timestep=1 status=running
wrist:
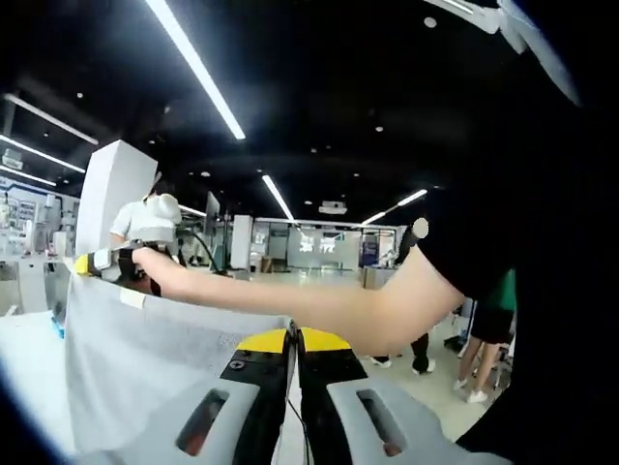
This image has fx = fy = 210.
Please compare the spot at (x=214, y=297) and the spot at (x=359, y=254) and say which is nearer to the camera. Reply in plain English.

The spot at (x=214, y=297), by the look of it.

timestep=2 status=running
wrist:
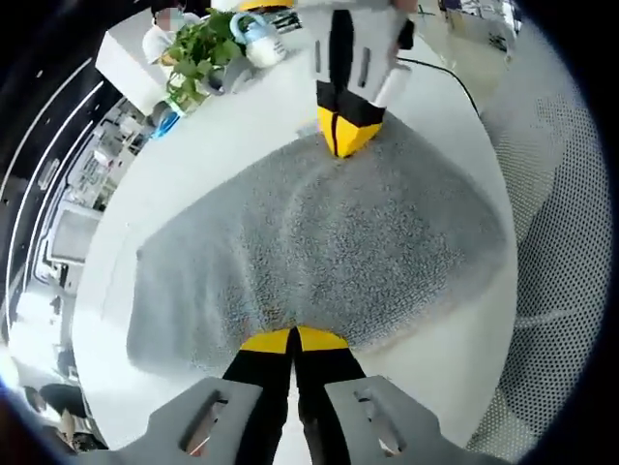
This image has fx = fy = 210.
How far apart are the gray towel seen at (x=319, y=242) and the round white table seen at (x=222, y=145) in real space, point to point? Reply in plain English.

It comes to 0.8ft.

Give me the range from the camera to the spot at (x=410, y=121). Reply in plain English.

Roughly 0.5ft from the viewpoint.

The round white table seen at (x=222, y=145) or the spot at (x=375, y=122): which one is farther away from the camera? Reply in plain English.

The round white table seen at (x=222, y=145), by depth.

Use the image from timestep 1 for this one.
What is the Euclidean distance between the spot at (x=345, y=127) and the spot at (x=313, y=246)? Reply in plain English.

Estimated: 11.2ft.

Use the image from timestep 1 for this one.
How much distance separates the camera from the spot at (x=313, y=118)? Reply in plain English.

Estimated at 7.7ft.

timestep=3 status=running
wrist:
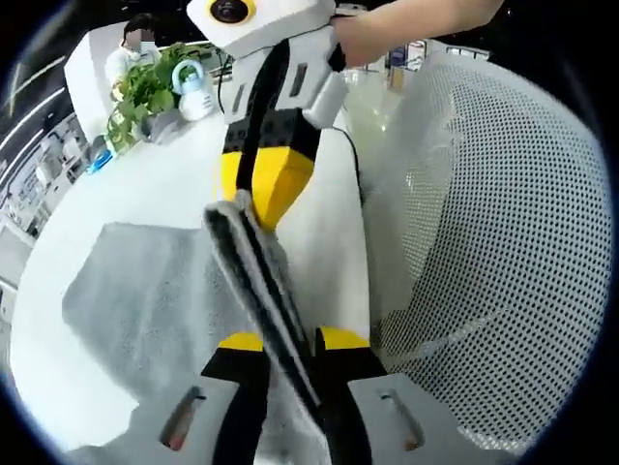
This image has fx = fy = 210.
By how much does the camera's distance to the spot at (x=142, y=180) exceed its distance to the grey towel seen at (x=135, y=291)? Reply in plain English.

Approximately 0.5ft.

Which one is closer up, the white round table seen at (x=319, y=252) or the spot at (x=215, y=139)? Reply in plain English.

The white round table seen at (x=319, y=252) is the nearer one.

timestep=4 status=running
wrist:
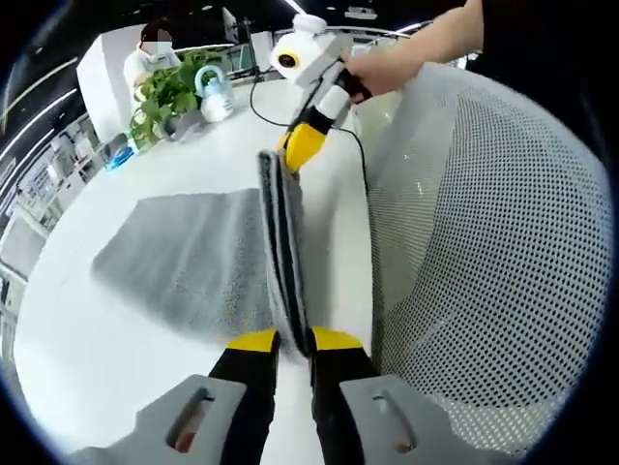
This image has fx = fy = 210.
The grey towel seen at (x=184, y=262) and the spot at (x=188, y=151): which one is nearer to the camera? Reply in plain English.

I'd say the grey towel seen at (x=184, y=262).

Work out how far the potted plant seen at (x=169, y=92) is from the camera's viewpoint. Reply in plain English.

Looks like 1.4ft.

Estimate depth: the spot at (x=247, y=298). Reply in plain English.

Maybe 0.5ft.

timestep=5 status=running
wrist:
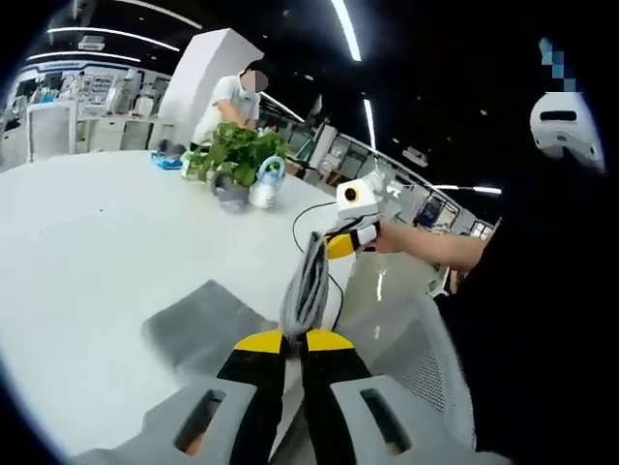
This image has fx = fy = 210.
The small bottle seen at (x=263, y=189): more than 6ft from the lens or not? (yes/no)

No.

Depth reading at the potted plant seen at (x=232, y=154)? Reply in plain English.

Depth: 2.2ft.

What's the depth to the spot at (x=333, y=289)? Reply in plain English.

The depth is 1.7ft.

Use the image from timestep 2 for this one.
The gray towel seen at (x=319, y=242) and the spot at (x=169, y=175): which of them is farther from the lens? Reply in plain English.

Farther: the spot at (x=169, y=175)

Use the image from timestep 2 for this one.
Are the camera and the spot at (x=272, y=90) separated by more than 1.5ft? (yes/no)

No.

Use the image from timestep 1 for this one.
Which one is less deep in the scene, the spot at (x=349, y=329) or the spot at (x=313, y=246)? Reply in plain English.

The spot at (x=349, y=329) is in front.

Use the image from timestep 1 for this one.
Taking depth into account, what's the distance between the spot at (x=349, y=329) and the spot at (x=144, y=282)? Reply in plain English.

I get 0.9ft.

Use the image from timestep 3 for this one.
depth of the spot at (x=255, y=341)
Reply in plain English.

Maybe 0.3ft.

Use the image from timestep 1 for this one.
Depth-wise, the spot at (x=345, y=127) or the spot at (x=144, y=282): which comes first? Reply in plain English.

The spot at (x=144, y=282).

